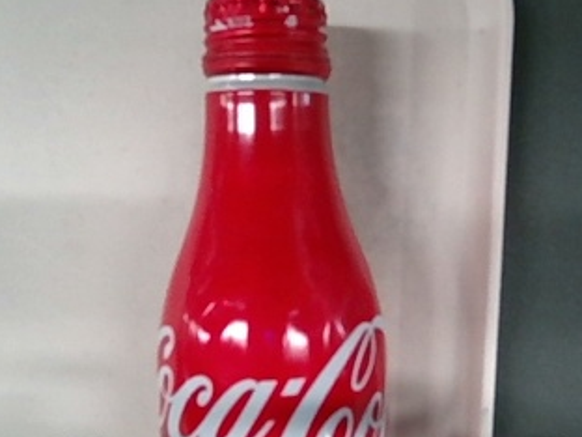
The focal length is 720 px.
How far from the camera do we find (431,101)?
185 mm

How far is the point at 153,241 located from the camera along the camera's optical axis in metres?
0.20

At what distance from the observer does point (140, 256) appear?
19.6cm

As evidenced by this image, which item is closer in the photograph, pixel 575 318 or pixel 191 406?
pixel 191 406

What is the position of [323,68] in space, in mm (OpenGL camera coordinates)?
(7, 32, -151)

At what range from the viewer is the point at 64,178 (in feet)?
0.65

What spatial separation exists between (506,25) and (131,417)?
5.61 inches

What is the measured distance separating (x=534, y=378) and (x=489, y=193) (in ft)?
0.17

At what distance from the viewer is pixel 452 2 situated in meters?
0.18

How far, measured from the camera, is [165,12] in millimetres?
191

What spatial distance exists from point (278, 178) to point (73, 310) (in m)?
0.09

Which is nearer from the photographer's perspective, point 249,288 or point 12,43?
point 249,288

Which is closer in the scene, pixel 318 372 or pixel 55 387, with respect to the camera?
pixel 318 372

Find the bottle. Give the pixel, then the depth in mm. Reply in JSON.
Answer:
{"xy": [273, 374], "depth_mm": 136}

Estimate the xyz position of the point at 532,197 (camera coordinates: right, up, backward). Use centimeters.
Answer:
(6.4, 0.6, -18.5)

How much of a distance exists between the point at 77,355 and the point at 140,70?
0.258 ft

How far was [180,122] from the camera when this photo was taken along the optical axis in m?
0.19

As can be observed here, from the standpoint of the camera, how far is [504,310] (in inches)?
7.42
